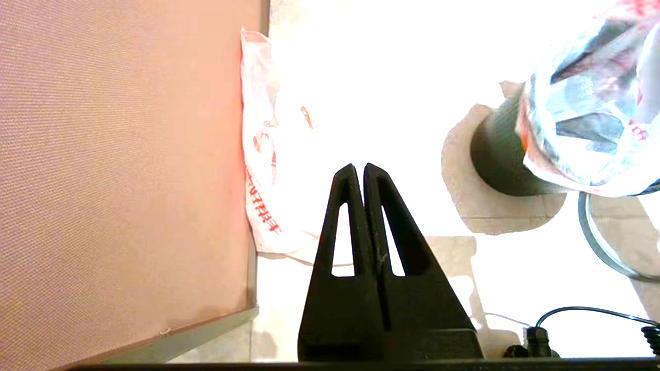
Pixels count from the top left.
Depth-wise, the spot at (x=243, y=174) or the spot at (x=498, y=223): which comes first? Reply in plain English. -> Out of the spot at (x=243, y=174) and the spot at (x=498, y=223), closest to the camera is the spot at (x=243, y=174).
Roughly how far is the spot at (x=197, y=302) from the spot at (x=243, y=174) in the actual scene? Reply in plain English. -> distance from the spot at (x=197, y=302) to the spot at (x=243, y=174) is roughly 23.0 centimetres
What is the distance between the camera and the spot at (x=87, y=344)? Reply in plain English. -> The range from the camera to the spot at (x=87, y=344) is 20.3 centimetres.
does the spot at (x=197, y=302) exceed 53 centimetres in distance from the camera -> No.
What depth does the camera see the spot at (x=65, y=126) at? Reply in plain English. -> From where the picture was taken, the spot at (x=65, y=126) is about 18.7 centimetres away.
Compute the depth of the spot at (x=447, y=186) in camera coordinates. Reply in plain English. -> Measured from the camera, the spot at (x=447, y=186) is 73.2 centimetres away.
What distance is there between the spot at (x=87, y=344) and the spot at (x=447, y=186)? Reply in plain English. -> The direct distance between the spot at (x=87, y=344) and the spot at (x=447, y=186) works out to 67.4 centimetres.
